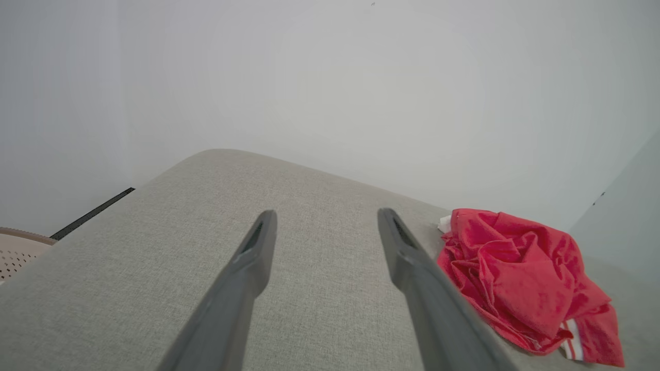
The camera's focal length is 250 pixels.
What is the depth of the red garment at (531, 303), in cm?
28.5
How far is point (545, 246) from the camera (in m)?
0.29
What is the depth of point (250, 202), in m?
0.36
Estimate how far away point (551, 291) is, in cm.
24.8
